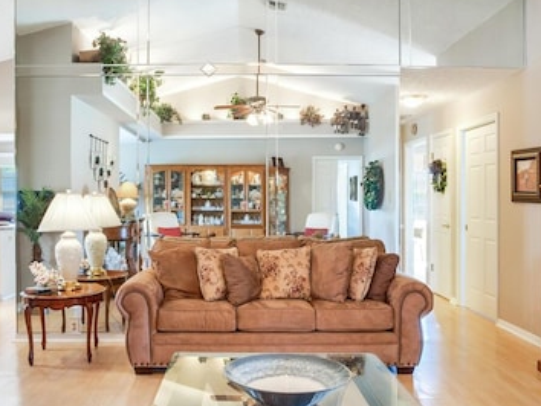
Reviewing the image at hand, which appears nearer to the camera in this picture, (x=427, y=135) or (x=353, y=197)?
(x=353, y=197)

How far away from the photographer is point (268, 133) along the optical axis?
5.20 m

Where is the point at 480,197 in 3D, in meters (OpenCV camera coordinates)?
(2.18, -0.06, 5.90)

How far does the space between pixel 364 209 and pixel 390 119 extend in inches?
34.2

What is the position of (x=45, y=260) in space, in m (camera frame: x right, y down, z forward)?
(-2.00, 0.51, 4.80)

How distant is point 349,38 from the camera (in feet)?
16.7

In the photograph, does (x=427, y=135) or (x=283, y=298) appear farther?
(x=427, y=135)

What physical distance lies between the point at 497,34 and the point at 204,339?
3681 mm

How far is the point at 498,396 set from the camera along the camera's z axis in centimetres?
353

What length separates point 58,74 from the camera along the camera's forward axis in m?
4.78

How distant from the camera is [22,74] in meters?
4.70

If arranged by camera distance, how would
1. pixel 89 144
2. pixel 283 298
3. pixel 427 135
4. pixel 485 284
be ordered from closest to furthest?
pixel 283 298
pixel 89 144
pixel 485 284
pixel 427 135

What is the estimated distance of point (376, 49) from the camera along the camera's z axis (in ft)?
16.7

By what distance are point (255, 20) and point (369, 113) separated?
53.5 inches

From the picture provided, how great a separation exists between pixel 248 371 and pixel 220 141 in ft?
11.0

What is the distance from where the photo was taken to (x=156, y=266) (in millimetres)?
4092

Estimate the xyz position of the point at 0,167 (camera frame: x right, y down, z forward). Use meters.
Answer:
(-4.13, -0.55, 8.23)

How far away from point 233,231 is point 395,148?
5.74 feet

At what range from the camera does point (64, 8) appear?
474 cm

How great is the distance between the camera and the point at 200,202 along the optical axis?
5.39 m

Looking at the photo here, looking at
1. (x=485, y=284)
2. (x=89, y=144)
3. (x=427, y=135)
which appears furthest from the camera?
(x=427, y=135)

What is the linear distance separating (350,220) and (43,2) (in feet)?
11.1
